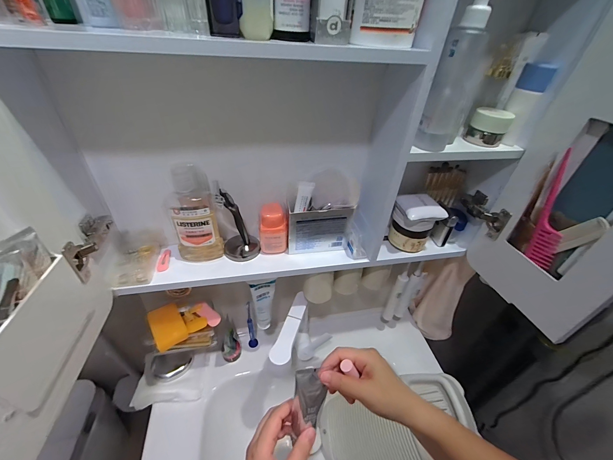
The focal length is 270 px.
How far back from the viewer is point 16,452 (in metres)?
0.259

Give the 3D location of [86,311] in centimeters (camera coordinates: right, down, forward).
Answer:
(-29.4, 10.9, 36.0)

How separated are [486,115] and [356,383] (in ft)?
1.407

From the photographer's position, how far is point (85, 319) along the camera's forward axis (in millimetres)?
354

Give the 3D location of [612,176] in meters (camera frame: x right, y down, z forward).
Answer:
(0.409, -0.071, 0.360)

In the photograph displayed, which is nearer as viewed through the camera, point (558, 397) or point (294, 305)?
point (294, 305)

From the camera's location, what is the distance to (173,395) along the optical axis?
0.615m

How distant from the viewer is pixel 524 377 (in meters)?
0.931

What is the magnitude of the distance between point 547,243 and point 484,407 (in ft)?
3.084

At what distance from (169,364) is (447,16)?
0.895 m

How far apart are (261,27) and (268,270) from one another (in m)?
0.370

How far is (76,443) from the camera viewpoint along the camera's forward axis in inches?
33.99

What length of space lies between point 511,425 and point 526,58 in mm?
1186

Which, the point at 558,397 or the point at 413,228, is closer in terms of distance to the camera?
the point at 413,228

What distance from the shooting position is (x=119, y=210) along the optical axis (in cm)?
45.7

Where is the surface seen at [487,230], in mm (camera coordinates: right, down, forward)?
(341, 0, 505)

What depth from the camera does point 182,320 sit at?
55.9 cm

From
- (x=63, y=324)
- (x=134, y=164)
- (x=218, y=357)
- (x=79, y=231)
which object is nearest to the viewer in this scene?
(x=63, y=324)

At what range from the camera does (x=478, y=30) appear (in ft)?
1.032

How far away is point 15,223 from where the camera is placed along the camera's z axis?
27.4cm

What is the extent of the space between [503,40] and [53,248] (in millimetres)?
662

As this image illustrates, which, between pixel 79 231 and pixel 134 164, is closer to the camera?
pixel 79 231

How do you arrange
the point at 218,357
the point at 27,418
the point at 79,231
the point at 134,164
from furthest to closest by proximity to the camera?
the point at 218,357
the point at 134,164
the point at 79,231
the point at 27,418
